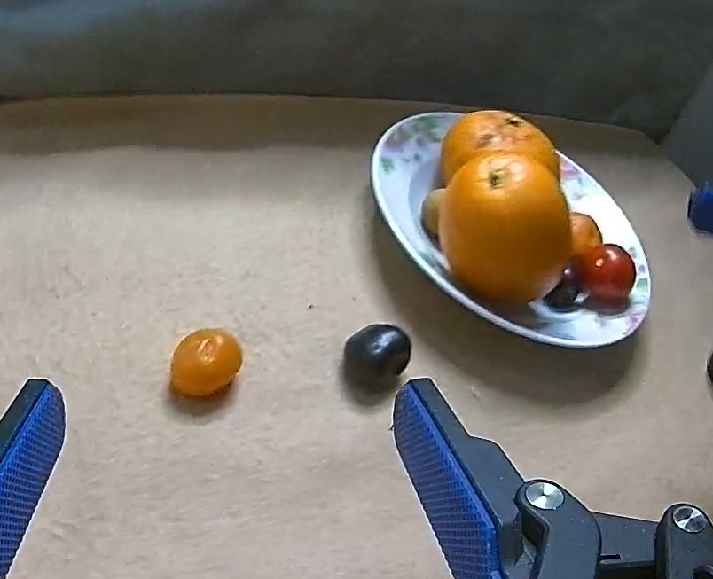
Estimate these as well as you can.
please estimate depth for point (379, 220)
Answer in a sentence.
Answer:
In camera coordinates, point (379, 220) has a depth of 11.6 inches.
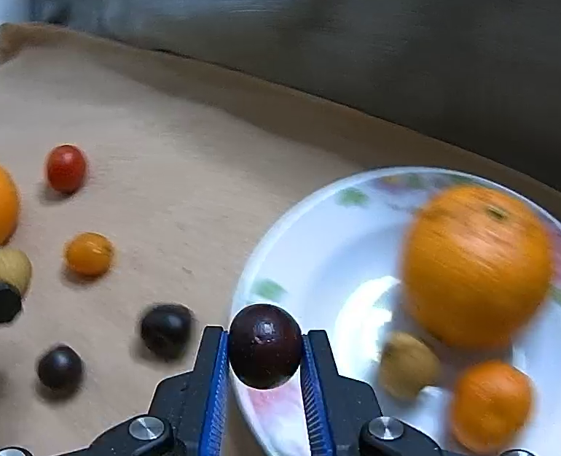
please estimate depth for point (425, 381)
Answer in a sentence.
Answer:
In camera coordinates, point (425, 381) has a depth of 6.5 inches.
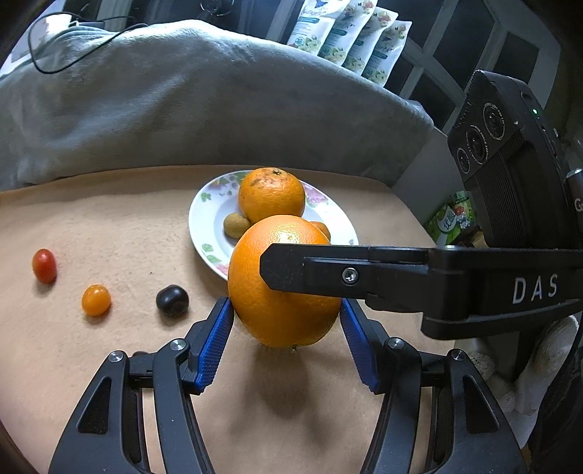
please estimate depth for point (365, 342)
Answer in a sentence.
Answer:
In camera coordinates, point (365, 342) has a depth of 3.0 inches.
